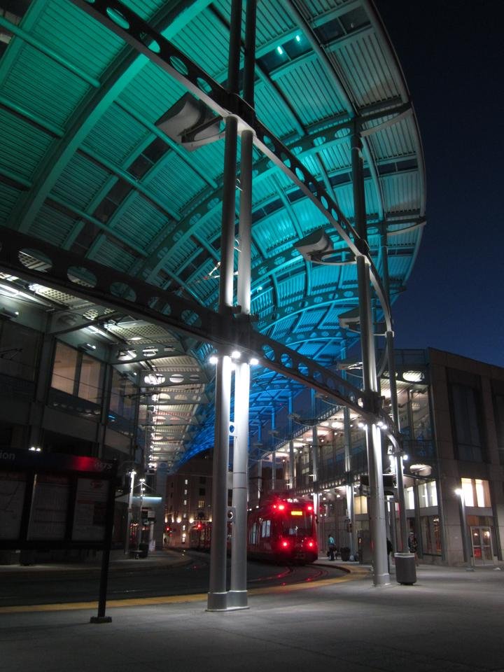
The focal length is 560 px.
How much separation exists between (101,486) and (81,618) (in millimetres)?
2063

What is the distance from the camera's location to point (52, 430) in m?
24.1

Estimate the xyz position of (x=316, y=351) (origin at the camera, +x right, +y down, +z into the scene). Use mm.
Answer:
(5489, 1350, 47594)

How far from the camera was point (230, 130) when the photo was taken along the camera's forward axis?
10875mm

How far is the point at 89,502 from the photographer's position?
793 cm

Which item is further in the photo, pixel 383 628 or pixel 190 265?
pixel 190 265

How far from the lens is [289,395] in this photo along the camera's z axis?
2297 inches

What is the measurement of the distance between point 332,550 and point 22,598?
27.4 meters

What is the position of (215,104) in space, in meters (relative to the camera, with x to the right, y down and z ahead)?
(-0.69, -4.40, 10.56)

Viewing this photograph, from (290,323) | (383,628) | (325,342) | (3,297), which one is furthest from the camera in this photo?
(325,342)

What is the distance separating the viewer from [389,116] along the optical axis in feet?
67.1

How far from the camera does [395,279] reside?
33.6 meters

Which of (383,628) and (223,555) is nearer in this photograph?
(383,628)

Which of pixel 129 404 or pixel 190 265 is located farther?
pixel 129 404

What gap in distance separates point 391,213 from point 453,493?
16.1 meters

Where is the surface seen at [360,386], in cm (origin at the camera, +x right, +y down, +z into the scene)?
(789, 363, 4025)

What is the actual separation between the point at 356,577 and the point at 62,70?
18.4 m

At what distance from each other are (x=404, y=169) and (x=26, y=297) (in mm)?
16422

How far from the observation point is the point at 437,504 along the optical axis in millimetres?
31016

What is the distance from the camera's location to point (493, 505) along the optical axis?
3259 cm

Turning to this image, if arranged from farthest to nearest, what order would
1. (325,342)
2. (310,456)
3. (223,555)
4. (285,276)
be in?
(310,456), (325,342), (285,276), (223,555)

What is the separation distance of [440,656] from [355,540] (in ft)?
135

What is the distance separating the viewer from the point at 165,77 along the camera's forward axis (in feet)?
57.0
